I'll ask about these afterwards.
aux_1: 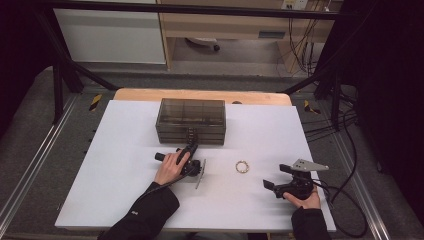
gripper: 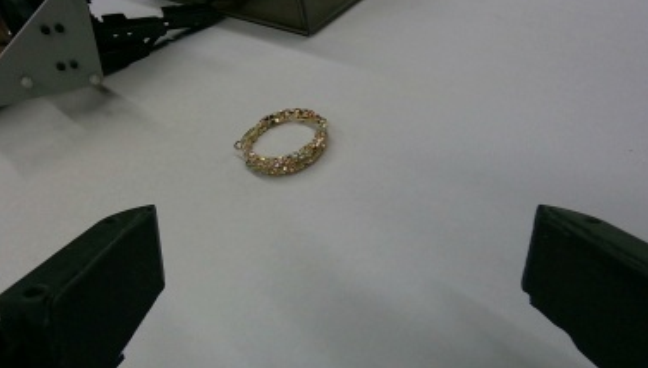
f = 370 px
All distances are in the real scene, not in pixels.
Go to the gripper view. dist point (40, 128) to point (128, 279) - 244 mm
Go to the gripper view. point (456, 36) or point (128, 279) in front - point (128, 279)
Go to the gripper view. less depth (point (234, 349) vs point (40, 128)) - point (234, 349)
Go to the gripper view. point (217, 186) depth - 180 mm
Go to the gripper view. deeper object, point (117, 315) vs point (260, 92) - point (260, 92)
